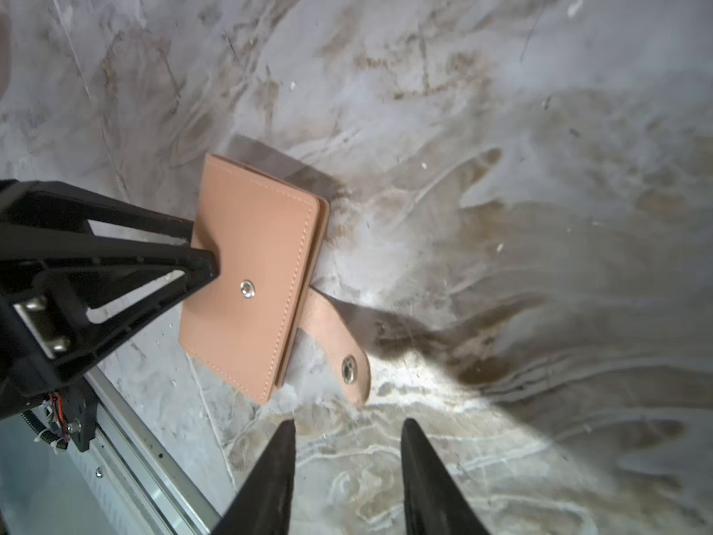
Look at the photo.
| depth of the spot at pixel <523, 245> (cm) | 10.4 |
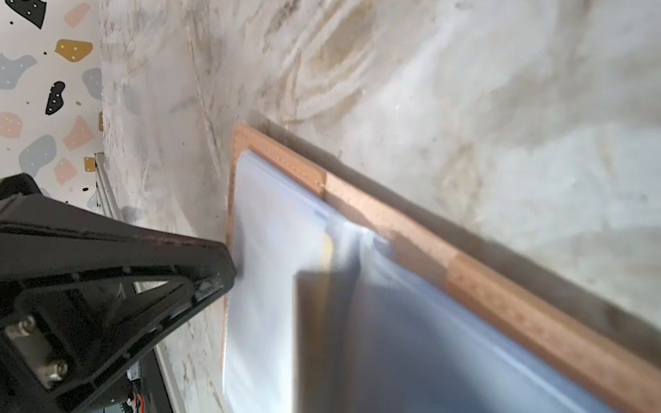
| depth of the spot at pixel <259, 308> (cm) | 15.5 |
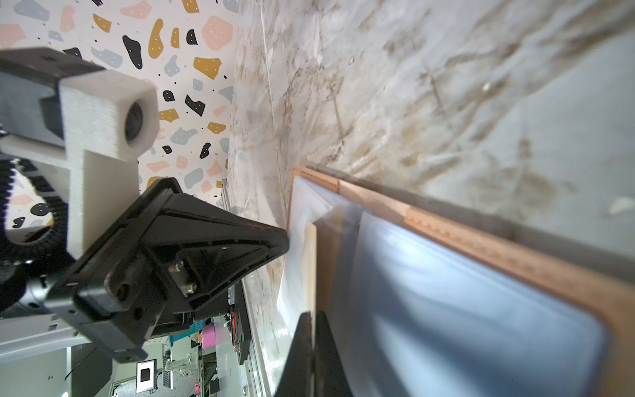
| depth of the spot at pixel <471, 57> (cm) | 6.3 |
